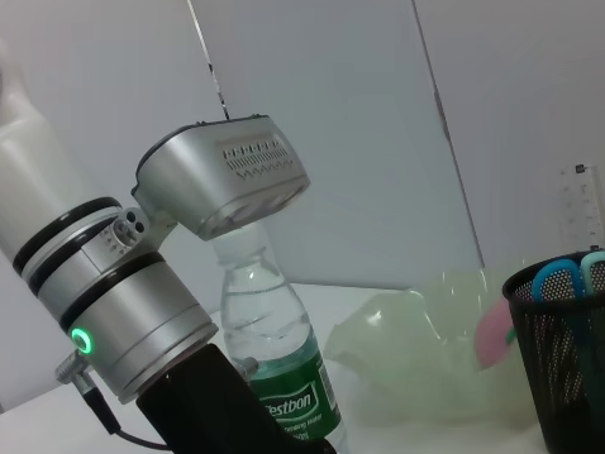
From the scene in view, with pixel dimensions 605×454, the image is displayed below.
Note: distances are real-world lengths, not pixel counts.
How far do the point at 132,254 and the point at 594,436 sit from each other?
10.67 inches

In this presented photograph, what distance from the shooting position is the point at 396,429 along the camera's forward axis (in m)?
0.55

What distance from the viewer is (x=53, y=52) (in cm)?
95.2

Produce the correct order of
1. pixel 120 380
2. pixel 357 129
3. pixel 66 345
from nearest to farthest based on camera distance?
pixel 120 380 < pixel 357 129 < pixel 66 345

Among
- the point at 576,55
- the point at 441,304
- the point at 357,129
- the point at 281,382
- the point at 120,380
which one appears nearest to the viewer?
the point at 120,380

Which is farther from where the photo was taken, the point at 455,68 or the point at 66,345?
the point at 66,345

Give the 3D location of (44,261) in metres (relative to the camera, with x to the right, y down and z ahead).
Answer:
(-0.118, 0.016, 0.357)

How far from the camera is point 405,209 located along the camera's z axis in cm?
83.6

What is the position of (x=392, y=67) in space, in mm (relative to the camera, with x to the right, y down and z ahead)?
(91, -160, 772)

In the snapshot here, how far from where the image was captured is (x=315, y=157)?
0.94m

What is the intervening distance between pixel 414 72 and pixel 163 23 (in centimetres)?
41.5

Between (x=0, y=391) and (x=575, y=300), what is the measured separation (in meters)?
0.74

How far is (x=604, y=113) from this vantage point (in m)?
0.60

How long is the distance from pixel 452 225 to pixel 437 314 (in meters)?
0.13

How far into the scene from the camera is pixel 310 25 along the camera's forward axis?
853mm

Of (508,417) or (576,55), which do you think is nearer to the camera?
(508,417)

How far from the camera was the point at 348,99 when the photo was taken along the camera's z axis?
2.774 ft

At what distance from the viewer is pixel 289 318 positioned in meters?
0.51

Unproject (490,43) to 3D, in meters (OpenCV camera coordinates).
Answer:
(0.162, -0.158, 0.664)

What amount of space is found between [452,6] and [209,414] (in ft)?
1.56

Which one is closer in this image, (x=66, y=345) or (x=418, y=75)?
(x=418, y=75)

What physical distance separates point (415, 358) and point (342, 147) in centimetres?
32.0

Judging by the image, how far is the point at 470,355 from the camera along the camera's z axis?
0.62m
